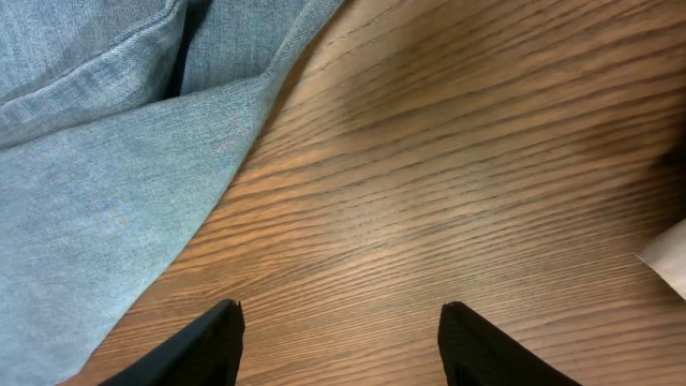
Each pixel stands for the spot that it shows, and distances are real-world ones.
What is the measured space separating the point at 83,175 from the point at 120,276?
0.263ft

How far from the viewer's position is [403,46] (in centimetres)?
15.3

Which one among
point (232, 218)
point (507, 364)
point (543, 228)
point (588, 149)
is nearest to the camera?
point (507, 364)

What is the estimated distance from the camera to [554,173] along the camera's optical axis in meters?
0.17

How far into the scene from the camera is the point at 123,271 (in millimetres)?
242

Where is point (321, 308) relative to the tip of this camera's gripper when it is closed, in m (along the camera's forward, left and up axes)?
(0.147, 0.013, -0.047)

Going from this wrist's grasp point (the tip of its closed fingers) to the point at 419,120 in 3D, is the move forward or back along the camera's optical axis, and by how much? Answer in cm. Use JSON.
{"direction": "forward", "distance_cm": 7.4}

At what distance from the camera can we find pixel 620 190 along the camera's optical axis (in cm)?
17.4

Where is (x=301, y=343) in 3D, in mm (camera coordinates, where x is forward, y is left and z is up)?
(264, 29, -116)

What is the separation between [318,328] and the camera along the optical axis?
0.25 metres

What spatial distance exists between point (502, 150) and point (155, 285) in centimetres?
24.5

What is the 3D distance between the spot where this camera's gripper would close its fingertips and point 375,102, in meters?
0.11

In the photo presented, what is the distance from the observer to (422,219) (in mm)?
197

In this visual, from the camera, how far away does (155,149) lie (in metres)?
0.19

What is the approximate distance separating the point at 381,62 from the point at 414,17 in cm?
2.3

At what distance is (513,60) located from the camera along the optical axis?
15.1cm

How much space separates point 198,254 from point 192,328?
0.17 m

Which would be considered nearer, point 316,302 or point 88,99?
point 88,99

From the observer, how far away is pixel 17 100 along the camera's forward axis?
0.18 metres

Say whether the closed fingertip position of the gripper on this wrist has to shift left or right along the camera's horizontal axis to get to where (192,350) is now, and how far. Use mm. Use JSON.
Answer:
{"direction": "left", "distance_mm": 28}

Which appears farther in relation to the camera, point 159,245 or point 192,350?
point 159,245

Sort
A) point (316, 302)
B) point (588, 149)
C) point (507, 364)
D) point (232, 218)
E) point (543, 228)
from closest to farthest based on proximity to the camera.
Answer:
1. point (507, 364)
2. point (588, 149)
3. point (543, 228)
4. point (232, 218)
5. point (316, 302)

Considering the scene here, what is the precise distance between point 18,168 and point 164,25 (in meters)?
0.14

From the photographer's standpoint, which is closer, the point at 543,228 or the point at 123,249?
the point at 543,228

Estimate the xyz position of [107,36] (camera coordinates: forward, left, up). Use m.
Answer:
(0.165, 0.111, 0.074)

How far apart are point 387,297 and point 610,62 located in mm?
172

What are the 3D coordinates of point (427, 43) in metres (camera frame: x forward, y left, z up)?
(0.151, -0.038, 0.065)
